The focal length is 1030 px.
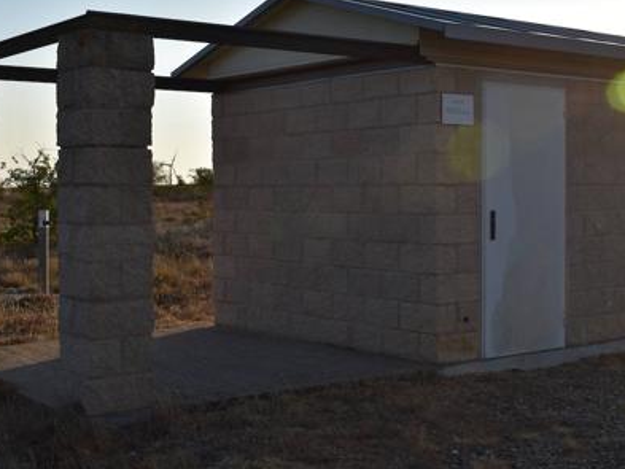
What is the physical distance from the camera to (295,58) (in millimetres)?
10023

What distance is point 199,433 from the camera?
22.5ft

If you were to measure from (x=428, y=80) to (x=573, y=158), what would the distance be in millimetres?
1983

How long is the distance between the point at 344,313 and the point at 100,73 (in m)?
3.79

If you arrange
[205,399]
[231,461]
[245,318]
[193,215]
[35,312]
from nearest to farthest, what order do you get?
[231,461]
[205,399]
[245,318]
[35,312]
[193,215]

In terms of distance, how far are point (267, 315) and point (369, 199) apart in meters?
2.05

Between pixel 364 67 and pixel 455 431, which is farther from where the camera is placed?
pixel 364 67

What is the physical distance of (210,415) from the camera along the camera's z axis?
282 inches

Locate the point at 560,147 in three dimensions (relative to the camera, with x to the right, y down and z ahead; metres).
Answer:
(2.35, -0.83, 9.68)

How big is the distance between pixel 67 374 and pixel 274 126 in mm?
4122

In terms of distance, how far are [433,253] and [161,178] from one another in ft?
93.9

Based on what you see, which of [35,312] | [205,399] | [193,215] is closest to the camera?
[205,399]

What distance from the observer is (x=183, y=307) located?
14025mm

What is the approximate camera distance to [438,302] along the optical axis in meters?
8.75

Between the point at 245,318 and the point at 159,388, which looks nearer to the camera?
the point at 159,388

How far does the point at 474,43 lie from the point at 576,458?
3.86 meters

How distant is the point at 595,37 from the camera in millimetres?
11893

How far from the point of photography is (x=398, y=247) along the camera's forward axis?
9119mm

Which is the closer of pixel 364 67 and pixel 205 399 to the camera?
pixel 205 399

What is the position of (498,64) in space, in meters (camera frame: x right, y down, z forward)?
(1.66, -1.51, 9.07)

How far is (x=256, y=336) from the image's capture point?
1076cm

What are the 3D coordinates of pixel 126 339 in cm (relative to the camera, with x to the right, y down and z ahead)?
(-128, 72, 718)

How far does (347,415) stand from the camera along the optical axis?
24.0 ft
